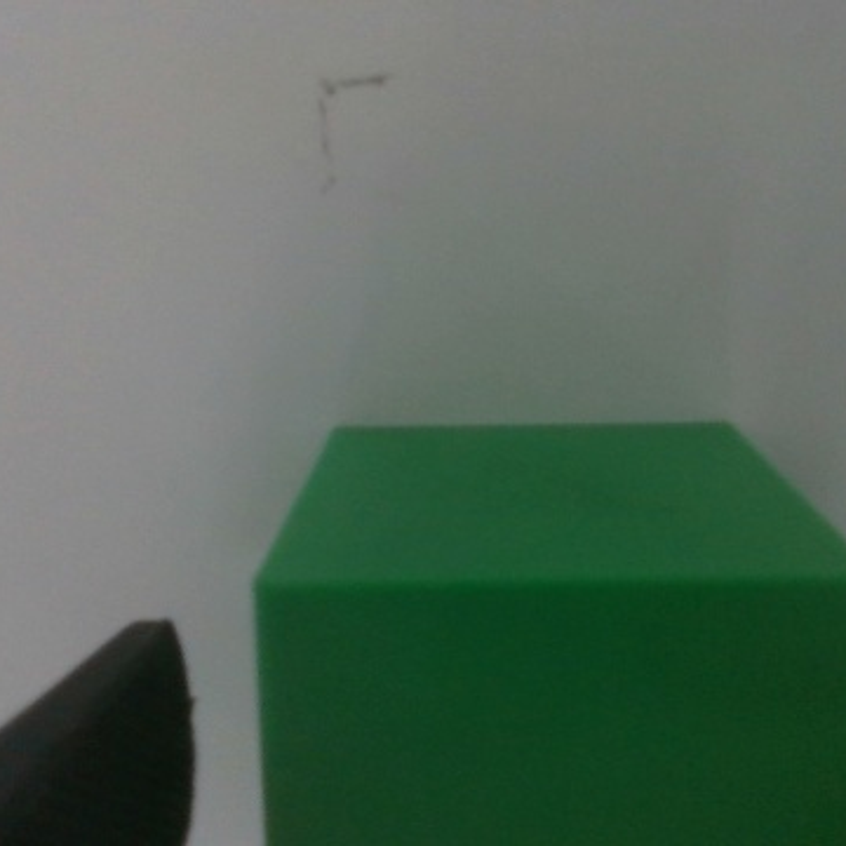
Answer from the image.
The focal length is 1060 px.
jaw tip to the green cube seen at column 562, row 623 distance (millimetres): 25
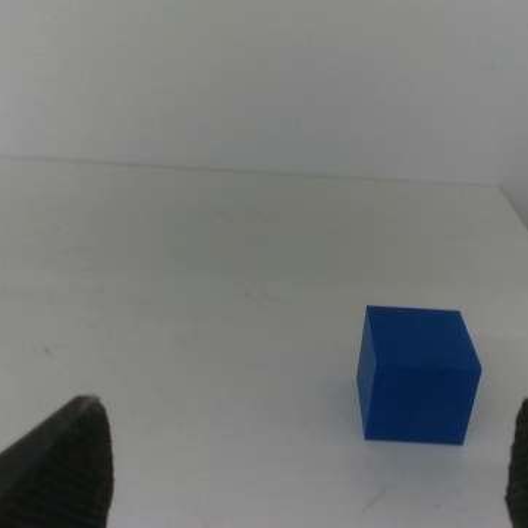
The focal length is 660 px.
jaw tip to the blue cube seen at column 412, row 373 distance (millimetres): 208
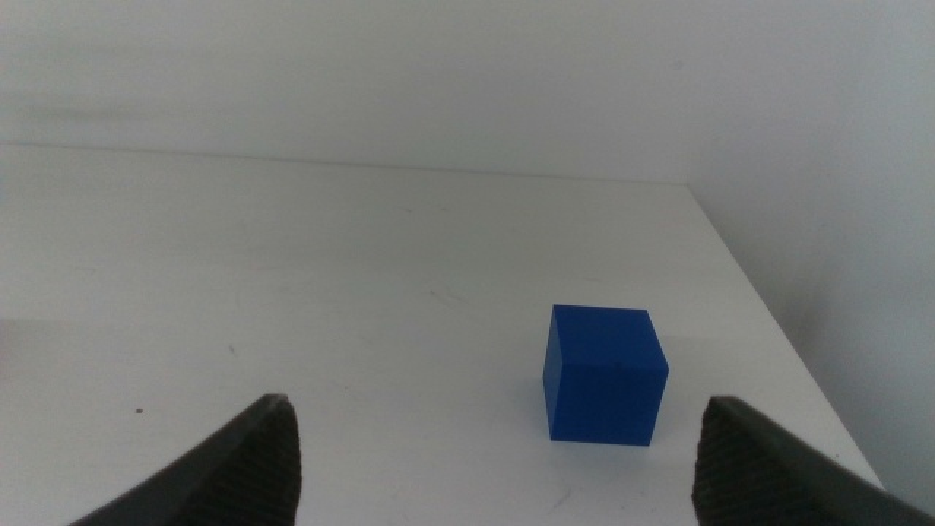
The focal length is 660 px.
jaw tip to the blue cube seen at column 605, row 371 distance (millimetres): 206
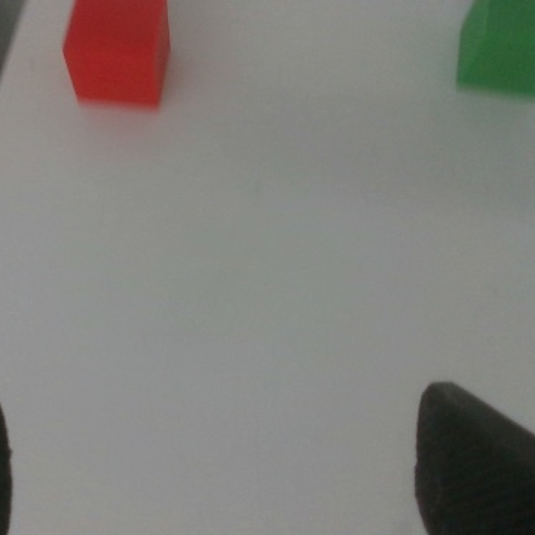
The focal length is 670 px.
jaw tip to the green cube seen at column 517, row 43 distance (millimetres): 355
